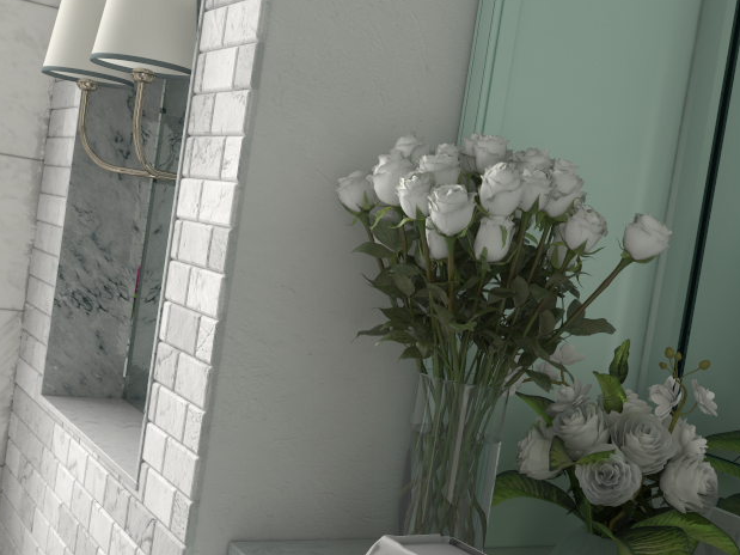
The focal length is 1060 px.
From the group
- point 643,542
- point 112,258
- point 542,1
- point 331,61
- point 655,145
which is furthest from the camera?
point 112,258

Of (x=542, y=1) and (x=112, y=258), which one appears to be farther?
(x=112, y=258)

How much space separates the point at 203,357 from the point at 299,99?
0.40m

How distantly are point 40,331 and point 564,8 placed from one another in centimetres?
140

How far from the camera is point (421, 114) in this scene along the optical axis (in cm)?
166

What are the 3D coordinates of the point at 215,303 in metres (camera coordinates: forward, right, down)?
(1.53, -0.22, 0.04)

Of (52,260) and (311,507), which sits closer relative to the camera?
(311,507)

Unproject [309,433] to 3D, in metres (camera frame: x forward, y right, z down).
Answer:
(1.62, -0.09, 0.24)

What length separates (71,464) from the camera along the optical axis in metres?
2.09

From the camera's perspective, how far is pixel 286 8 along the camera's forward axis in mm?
1526

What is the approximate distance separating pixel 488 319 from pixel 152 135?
1.26 metres

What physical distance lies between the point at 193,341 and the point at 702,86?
0.96 metres

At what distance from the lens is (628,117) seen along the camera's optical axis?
5.87 feet

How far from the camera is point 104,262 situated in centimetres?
237

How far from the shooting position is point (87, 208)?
2.34 metres

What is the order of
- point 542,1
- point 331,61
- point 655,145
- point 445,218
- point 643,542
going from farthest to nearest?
point 655,145, point 542,1, point 331,61, point 643,542, point 445,218

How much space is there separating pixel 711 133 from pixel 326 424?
2.66 ft

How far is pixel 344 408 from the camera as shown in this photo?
1.65 meters

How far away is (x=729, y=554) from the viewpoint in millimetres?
1523

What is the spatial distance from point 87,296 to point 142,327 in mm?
140

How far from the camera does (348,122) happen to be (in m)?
1.59

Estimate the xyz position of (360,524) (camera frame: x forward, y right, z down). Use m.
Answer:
(1.69, -0.02, 0.39)

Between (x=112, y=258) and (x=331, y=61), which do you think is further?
(x=112, y=258)
